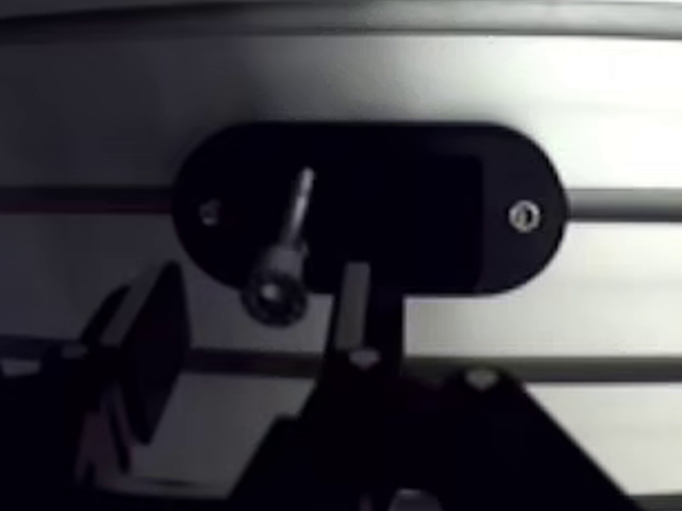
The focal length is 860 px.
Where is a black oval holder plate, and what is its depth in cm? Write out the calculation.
Position in the image: (423, 189)
Edge pixels: (174, 206), (567, 212)
Apparent span = sqrt((567 - 174)^2 + (212 - 206)^2) = 393 px
True span: about 10.3 cm
Distance = focal length * true span / apparent span = 860 * 10.3 / 393 = 22.5 cm
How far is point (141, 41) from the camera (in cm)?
21.9
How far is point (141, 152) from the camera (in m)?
0.228
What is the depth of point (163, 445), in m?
0.256
